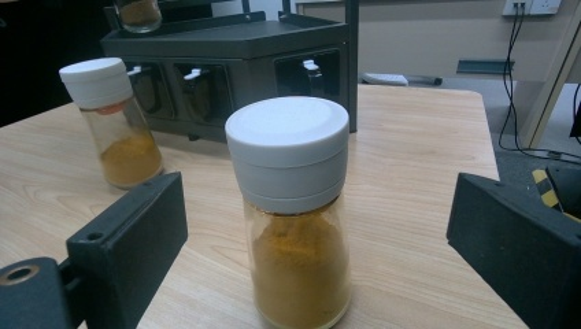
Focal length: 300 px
- What's the camera depth reading for the surface at [106, 187]? Tell me briefly.
- Maybe 35.7 cm.
- what is distance of the surface at [422, 185] to the camera
Tell me briefly.
- About 31.4 cm from the camera.
- From this vantage point, how far off is the surface at [515, 155]? Tell me briefly.
- 143.1 cm from the camera.
- Compare the depth of the surface at [304, 287] and the surface at [66, 272]; which is closer to the camera? Tell me briefly.
- Pretty sure it's the surface at [66, 272].
